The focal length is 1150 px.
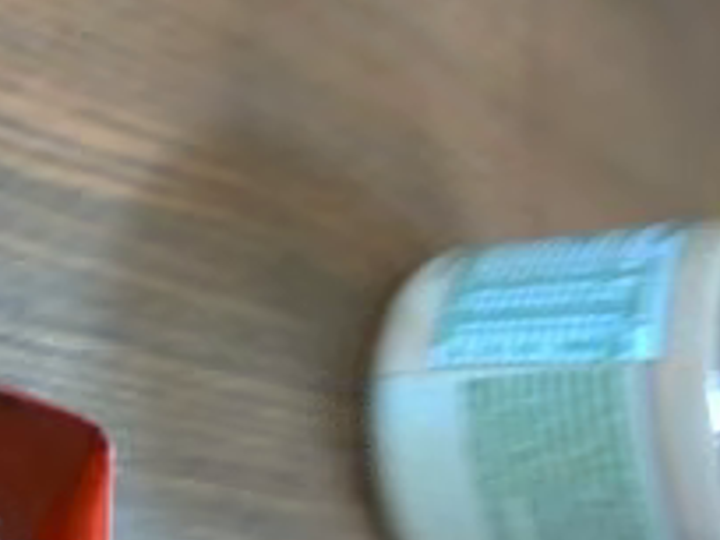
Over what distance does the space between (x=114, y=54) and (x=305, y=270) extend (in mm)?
53

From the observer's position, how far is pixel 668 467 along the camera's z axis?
177 millimetres

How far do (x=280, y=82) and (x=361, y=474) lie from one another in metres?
0.069

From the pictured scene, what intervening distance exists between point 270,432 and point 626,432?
5.1 cm

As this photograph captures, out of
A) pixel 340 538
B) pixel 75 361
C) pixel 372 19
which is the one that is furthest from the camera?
pixel 372 19

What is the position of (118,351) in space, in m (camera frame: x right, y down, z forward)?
(-0.033, 0.011, 0.157)

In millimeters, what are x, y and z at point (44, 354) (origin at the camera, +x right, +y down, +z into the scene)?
(-41, 11, 146)

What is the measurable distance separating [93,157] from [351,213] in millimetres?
65

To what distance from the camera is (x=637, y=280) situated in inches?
7.46

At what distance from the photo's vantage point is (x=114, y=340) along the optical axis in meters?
0.157

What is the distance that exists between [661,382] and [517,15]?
128mm

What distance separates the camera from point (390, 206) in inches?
8.81

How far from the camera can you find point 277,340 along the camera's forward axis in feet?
0.620

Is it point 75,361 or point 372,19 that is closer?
point 75,361

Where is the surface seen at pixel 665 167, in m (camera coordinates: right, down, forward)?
(0.082, -0.029, 0.351)

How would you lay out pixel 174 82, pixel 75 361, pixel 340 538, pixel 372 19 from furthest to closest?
pixel 372 19
pixel 340 538
pixel 174 82
pixel 75 361

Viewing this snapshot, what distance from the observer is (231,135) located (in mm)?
185

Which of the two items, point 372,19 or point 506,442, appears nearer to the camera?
point 506,442

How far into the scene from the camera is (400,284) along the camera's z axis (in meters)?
0.223

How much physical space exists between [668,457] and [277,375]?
5.7cm

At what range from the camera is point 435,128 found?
0.794 feet

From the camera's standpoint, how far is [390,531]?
210mm

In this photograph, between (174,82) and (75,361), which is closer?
(75,361)
